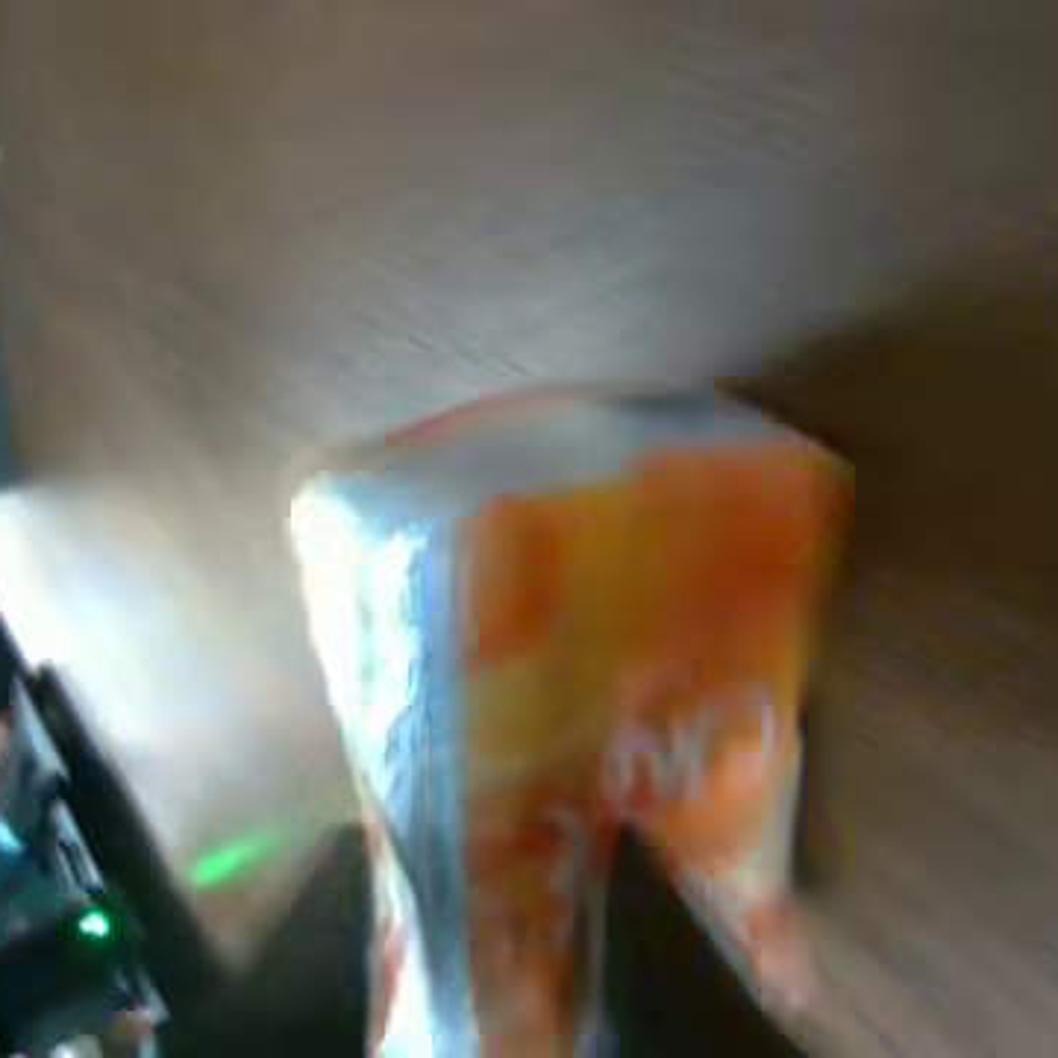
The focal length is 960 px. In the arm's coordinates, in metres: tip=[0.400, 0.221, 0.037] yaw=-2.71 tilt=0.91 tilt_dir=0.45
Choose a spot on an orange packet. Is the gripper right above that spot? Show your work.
Orange packet: at (601, 677)
Spot straight below the gripper: (764, 703)
Gap right in the image ~ 0.007 m, ignoring height (the point only appears left of the landing spot because of the viewpoint)
Gap up in the image ~ 0.024 m
Image right, in the arm's axes = (cos(yaw), sin(yaw)) = (cos(-2.71), sin(-2.71)) = (-0.908, -0.418)
Image up, in the arm's axes = (-sin(yaw), cos(yaw)) = (0.418, -0.908)
Move = gap right * image right + gap up * image up = 0.007 * (-0.908, -0.418) + 0.024 * (0.418, -0.908) = (0.004, -0.025) m
Target = tip + move = (0.400, 0.221) + (0.004, -0.025) = (0.404, 0.196) m
Length of the move = sqrt(0.004**2 + (-0.025)**2) = 0.025 m
Lined up (within 0.02 m)? 0.025 >= 0.02, so no
